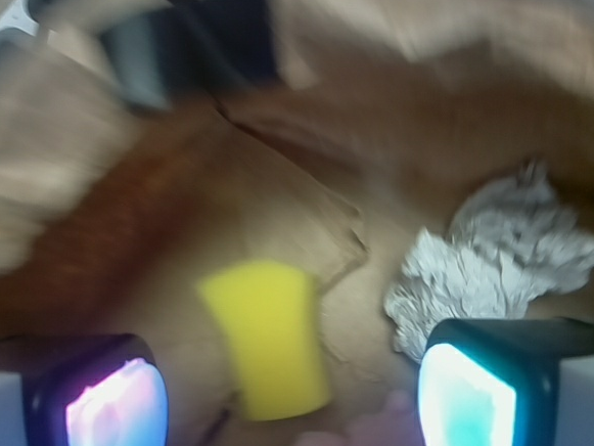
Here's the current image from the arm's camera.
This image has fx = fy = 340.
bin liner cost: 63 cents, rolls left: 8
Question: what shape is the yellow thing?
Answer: it's roughly a rectangle that flares out a bit at the top.

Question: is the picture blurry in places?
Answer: yes, it is

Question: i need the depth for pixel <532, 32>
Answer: roughly 6.5 cm

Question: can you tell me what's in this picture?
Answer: a blurry wrist-camera view of a yellow object, some crumpled silvery material and brown paper or cardboard-like stuff, with two dark gripper tips glowing at the bottom.

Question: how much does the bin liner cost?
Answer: 63 cents

